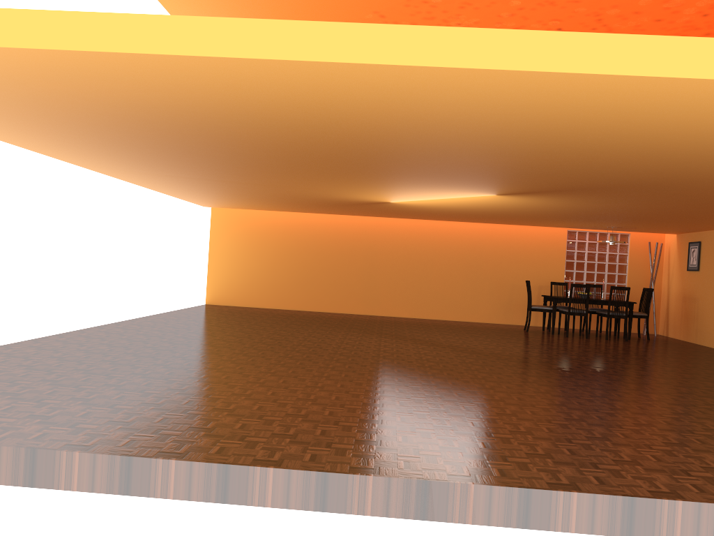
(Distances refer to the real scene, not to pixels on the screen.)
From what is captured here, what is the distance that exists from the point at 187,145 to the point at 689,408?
4183 millimetres

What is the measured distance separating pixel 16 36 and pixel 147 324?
525 cm

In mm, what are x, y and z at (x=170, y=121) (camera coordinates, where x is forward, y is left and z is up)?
(3935, 1187, 934)

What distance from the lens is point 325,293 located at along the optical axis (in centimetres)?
1102

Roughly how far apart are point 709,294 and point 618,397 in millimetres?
5525

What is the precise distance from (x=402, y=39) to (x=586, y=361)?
198 inches

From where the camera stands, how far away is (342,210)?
9689mm

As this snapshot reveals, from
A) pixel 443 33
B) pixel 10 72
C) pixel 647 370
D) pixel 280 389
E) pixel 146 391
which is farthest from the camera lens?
pixel 647 370

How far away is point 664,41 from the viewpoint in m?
2.51

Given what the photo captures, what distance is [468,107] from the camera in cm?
316

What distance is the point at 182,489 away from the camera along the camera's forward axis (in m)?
2.62

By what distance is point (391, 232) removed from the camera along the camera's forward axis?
36.0 ft

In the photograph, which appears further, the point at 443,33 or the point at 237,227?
the point at 237,227

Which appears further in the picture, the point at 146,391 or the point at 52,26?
the point at 146,391

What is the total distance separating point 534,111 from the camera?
316cm

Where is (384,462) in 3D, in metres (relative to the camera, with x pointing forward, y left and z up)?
(2.77, -0.12, -0.87)

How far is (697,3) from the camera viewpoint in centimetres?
727

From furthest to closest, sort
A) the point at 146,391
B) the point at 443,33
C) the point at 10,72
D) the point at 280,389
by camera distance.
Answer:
the point at 280,389, the point at 146,391, the point at 10,72, the point at 443,33

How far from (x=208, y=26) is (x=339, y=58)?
574 mm

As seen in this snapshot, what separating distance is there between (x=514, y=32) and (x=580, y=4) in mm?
5803

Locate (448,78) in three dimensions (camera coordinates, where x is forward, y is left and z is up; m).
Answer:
(2.71, -0.40, 0.83)

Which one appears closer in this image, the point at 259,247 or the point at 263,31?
the point at 263,31

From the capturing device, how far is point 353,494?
258cm
